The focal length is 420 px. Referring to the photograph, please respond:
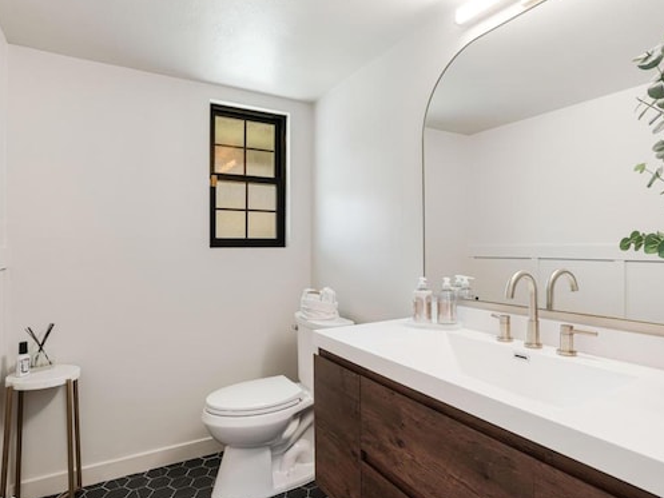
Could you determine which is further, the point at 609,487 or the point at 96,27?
the point at 96,27

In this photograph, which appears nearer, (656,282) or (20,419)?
(656,282)

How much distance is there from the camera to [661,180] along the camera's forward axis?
41.9 inches

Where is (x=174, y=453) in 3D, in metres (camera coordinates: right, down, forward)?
(-0.90, 1.18, 2.48)

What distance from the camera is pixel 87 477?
7.45 ft

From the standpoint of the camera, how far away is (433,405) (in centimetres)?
106

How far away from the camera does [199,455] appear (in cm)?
254

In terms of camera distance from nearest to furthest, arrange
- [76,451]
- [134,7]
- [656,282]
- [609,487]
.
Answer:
[609,487], [656,282], [134,7], [76,451]

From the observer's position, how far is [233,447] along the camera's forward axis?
2.08m

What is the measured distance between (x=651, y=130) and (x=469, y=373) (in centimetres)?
90

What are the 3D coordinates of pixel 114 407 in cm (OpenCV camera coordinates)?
(-118, 87, 236)

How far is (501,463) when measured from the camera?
0.86m

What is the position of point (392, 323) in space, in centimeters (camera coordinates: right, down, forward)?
(25, 31, 176)

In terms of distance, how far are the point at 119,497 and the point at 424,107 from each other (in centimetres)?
239

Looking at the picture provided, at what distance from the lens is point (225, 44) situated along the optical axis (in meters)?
2.07

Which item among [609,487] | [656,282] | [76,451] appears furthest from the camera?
[76,451]

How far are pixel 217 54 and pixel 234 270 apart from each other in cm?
124

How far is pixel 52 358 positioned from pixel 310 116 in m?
2.07

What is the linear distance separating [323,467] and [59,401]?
151 cm

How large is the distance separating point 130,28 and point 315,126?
4.04ft

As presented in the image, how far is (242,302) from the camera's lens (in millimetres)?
2693

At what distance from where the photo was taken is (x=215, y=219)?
8.80ft

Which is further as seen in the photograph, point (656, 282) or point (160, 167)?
point (160, 167)
